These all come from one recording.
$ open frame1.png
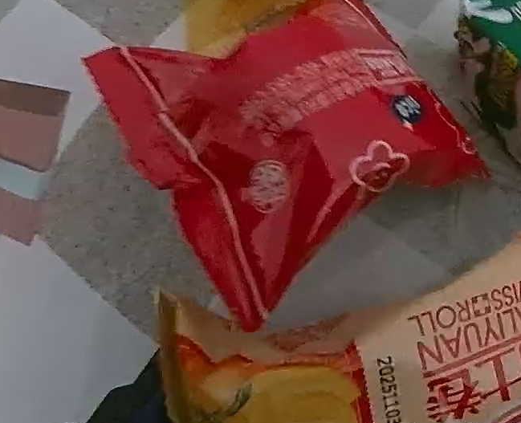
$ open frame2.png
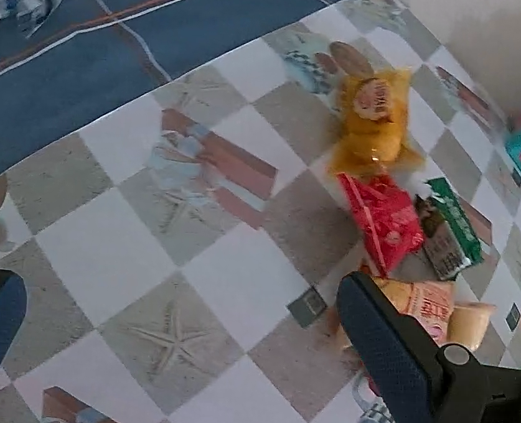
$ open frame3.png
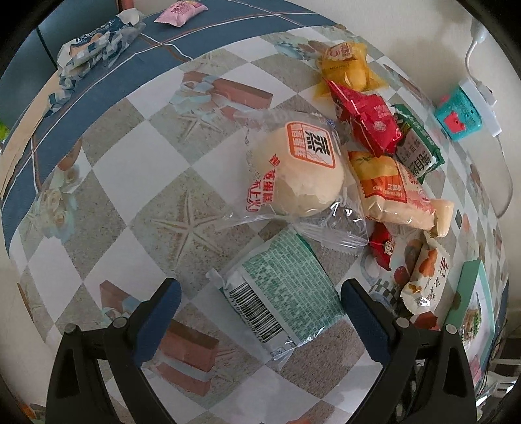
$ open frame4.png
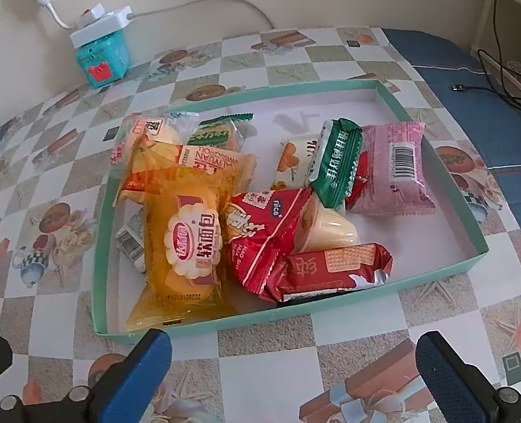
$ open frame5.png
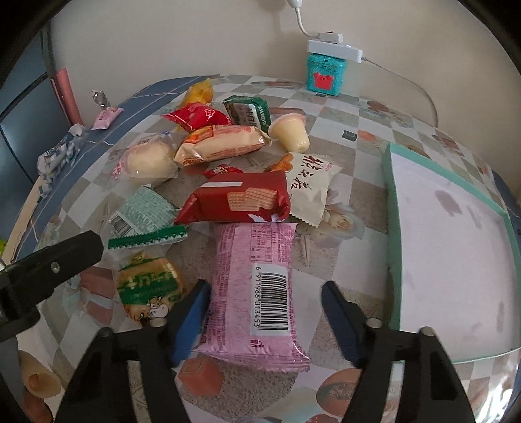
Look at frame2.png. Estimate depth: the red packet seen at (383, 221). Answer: 23.6 cm.
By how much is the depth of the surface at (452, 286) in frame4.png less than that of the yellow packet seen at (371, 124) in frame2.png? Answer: 8.8 cm.
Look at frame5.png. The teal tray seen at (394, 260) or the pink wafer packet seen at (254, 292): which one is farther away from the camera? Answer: The teal tray.
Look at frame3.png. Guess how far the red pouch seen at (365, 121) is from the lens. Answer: 11.2 cm.
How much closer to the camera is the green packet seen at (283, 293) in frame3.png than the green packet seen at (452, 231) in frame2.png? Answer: 16.4 cm.
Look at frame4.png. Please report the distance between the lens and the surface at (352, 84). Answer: 30.2 cm.
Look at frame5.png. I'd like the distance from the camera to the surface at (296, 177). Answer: 17.1 cm.
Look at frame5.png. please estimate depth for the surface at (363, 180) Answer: 19.7 cm.
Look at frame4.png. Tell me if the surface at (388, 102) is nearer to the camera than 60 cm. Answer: Yes.
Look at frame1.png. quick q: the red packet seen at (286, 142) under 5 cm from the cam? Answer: No.
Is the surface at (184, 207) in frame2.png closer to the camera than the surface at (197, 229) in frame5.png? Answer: No.
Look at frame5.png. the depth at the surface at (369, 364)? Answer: 4.9 cm.
